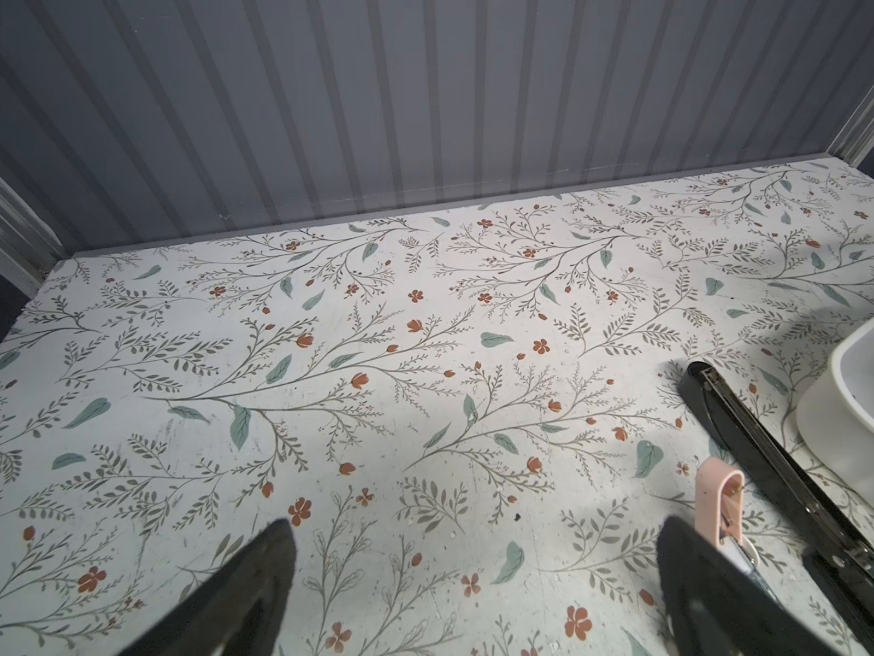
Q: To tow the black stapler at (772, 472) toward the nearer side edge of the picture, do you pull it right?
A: yes
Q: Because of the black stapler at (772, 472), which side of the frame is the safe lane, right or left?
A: left
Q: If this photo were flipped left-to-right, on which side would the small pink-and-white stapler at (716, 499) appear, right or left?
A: left
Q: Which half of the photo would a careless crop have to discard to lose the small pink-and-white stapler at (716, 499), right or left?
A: right
